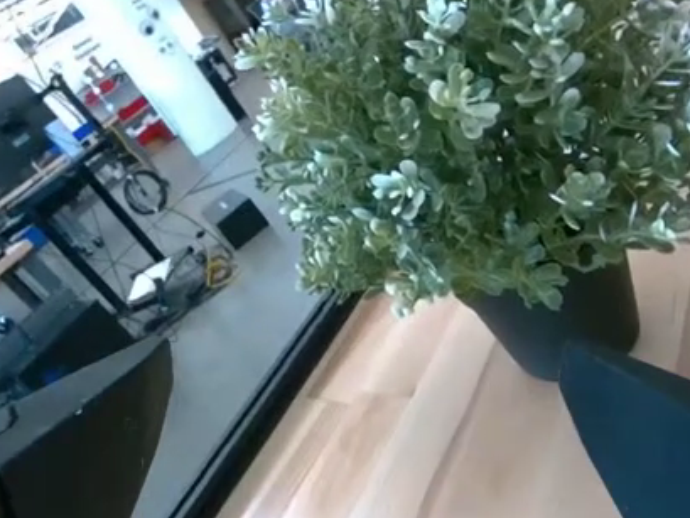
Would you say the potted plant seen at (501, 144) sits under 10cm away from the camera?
No.
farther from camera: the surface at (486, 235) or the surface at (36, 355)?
The surface at (36, 355).
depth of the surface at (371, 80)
About 19.6cm.
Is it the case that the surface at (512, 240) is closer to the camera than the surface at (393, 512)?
Yes.
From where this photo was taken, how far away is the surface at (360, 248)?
About 21.3cm.
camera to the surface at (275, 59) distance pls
About 20.7cm.
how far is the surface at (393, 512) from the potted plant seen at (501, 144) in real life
About 18.0cm.
